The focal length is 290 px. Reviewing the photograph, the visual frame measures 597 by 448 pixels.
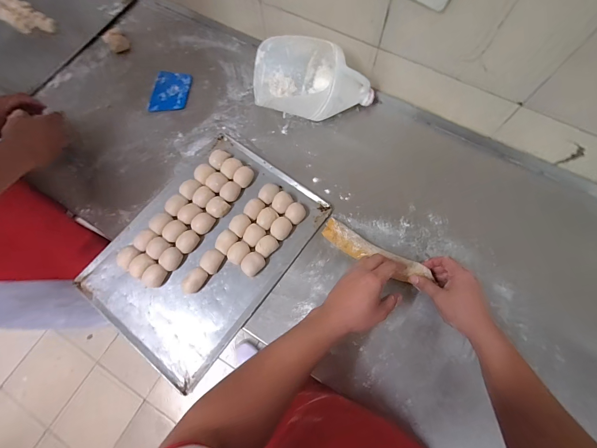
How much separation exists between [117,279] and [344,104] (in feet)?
2.033

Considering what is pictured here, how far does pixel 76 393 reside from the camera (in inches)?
51.68

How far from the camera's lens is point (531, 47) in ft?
1.550

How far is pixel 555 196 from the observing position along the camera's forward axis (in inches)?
26.19

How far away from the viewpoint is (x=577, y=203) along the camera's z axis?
655 mm

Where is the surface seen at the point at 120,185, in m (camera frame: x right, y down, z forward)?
(-0.413, -0.090, 0.675)

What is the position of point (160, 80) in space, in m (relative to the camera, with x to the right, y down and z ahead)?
(-0.366, -0.381, 0.776)

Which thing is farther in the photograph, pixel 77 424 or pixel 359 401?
pixel 77 424

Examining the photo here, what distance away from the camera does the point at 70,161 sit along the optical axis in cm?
69.2

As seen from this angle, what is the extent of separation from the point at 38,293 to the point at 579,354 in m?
1.098

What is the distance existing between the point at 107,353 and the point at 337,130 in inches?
56.15

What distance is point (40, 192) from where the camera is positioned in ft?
2.119

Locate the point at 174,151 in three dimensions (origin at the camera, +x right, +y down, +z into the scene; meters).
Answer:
(-0.298, -0.173, 0.699)

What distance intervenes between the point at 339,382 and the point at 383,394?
7.7 centimetres

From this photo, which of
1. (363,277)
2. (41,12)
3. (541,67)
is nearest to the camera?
(363,277)

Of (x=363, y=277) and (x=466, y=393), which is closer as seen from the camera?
(x=363, y=277)

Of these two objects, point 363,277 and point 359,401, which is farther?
point 359,401

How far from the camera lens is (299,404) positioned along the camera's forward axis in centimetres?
46.6

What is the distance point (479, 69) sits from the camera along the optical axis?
0.548 m

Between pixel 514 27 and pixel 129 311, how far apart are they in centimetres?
83.8

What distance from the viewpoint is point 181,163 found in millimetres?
685

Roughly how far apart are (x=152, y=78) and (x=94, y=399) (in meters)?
1.402

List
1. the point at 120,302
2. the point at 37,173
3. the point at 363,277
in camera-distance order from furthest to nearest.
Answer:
1. the point at 37,173
2. the point at 120,302
3. the point at 363,277
